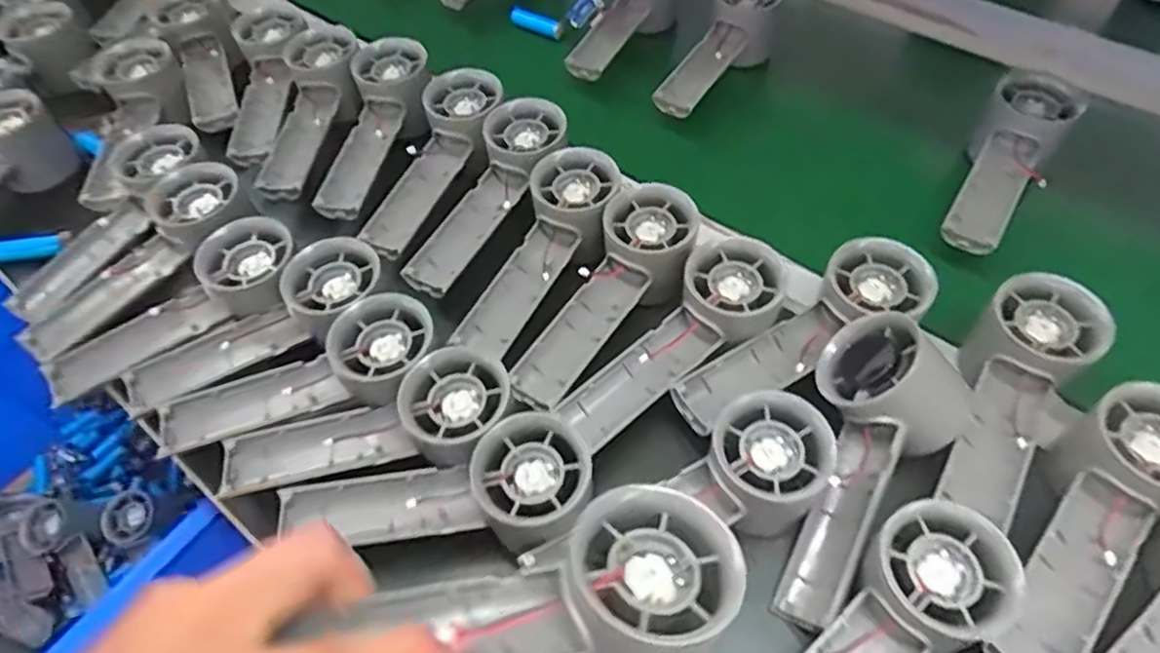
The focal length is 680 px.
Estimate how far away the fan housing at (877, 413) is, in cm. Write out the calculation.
Edges: (946, 356), (770, 610)
Real size ≈ 15.3 cm
Size in pixels = √((946 - 770)² + (610 - 356)²) = 309 px
Depth = focal length × real size / size in pixels = 680 × 15.3 / 309 = 33.7 cm
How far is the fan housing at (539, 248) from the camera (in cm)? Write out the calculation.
Edges: (597, 150), (494, 359)
Real size ≈ 14.5 cm
Size in pixels = √((597 - 494)² + (359 - 150)²) = 233 px
Depth = focal length × real size / size in pixels = 680 × 14.5 / 233 = 42.3 cm
